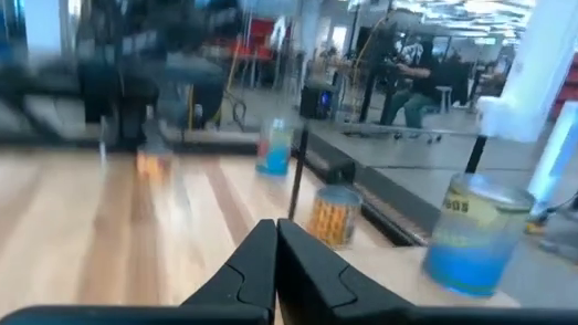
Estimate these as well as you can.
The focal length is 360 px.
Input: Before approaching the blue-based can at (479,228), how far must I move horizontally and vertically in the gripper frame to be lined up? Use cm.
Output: It's 19.4 centimetres right and 9.5 centimetres down.
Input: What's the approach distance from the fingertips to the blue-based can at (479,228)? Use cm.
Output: Something like 17.6 centimetres.
